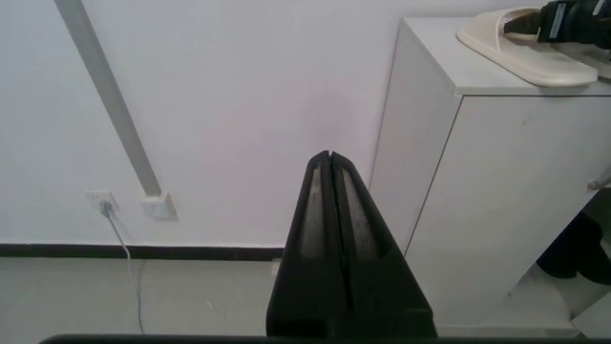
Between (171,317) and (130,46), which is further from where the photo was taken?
(171,317)

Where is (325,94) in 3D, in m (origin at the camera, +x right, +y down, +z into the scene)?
(0.038, -0.146, 0.560)

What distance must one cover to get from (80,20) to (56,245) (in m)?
0.65

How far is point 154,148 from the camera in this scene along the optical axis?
637mm

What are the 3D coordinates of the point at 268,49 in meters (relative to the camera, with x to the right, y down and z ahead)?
(-0.058, -0.208, 0.512)

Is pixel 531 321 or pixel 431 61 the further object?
pixel 531 321

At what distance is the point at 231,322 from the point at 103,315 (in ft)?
1.06

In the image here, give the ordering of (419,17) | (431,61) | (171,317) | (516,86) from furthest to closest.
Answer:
(171,317)
(419,17)
(431,61)
(516,86)

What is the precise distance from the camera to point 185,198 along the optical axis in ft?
2.39

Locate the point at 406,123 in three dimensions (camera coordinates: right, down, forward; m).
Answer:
(0.145, -0.074, 0.445)

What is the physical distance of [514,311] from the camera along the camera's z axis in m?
0.69

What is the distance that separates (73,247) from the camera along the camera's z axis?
84.8 cm

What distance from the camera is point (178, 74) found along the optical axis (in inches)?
21.11

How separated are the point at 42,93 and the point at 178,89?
246 mm

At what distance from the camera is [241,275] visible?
33.54 inches

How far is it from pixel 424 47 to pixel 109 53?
19.26 inches

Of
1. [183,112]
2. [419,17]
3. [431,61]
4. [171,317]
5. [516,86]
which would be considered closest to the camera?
[516,86]

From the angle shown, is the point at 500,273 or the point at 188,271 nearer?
the point at 500,273

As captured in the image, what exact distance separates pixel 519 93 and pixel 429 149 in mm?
103

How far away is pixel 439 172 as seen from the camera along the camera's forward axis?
1.142 feet

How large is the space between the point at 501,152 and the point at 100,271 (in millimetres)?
974

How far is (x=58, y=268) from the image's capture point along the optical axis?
0.86m

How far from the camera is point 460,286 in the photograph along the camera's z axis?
20.99 inches
